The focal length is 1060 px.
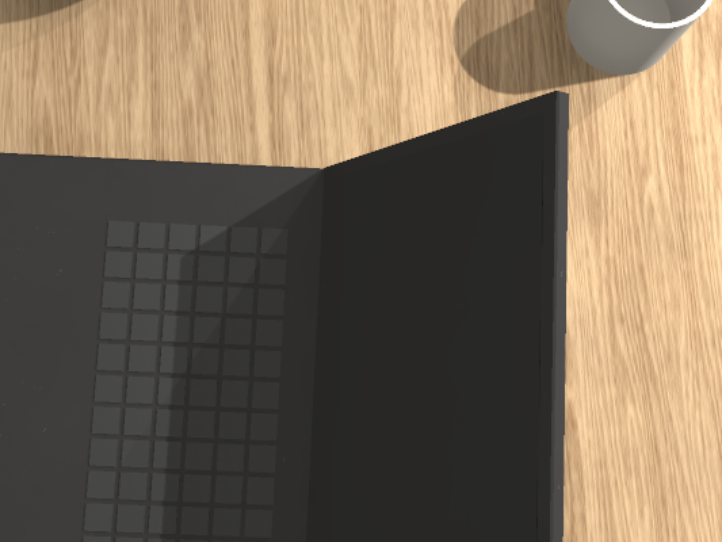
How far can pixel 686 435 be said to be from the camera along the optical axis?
0.663 m

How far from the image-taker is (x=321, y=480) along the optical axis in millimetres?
628

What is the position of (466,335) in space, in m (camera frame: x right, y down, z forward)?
(0.053, 0.032, 0.528)

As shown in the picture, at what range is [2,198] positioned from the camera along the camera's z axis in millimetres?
659

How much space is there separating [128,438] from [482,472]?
240 millimetres

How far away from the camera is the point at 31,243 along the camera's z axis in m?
0.656

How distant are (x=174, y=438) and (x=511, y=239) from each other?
0.257 meters

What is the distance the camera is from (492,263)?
1.697ft

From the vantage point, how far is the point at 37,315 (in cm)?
65.0

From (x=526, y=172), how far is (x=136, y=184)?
0.889ft

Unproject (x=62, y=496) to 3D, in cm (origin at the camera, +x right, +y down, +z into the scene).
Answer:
(-17.8, 13.4, 63.6)

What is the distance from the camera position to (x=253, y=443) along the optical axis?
2.110 ft

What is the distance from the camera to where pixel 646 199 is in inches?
26.89

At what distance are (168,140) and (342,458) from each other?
0.762 feet

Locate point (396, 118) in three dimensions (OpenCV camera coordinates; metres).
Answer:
(0.023, -0.099, 0.686)

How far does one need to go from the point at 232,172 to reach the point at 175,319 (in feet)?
0.321

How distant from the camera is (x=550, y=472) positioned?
468 mm
